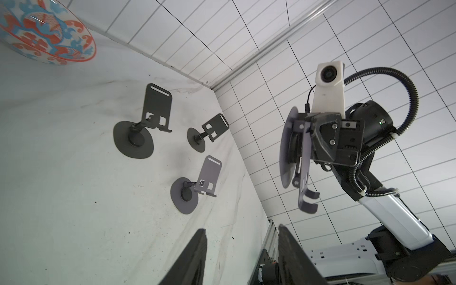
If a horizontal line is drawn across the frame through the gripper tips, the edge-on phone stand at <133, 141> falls above it.
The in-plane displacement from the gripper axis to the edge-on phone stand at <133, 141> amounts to 8.4 inches left and 2.4 inches down.
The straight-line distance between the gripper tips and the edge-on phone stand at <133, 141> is 12.8 inches.
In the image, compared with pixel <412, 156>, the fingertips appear lower.
